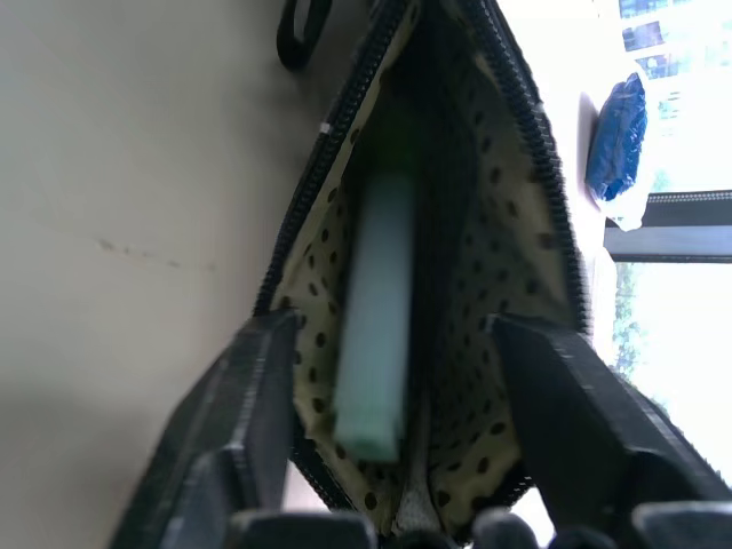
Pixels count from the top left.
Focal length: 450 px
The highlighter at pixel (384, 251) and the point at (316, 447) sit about 5.6 cm from each other.
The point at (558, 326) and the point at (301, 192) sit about 6.2 cm from each other.
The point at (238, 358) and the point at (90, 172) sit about 5.1 cm from each other.
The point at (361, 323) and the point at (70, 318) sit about 6.8 cm from each other.
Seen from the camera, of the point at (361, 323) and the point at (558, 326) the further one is the point at (361, 323).
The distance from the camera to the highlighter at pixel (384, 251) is 13.1 cm.
